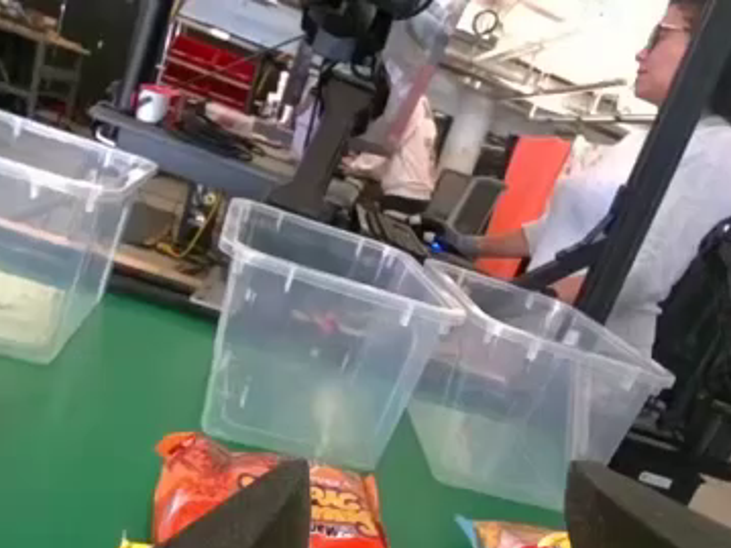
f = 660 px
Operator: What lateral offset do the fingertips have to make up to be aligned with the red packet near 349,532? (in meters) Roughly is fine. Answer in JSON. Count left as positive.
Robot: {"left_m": 0.03}
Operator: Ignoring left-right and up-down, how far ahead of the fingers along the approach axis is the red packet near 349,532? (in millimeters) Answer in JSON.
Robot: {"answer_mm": 215}
